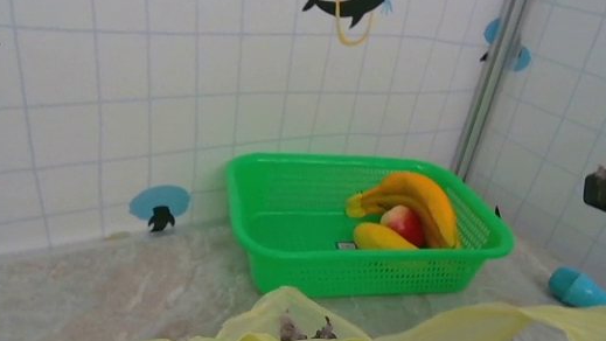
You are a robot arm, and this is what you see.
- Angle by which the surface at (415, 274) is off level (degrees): 73
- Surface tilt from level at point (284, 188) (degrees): 79
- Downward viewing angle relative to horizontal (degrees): 26
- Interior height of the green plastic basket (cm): 9.2
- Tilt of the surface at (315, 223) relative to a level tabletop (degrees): 1
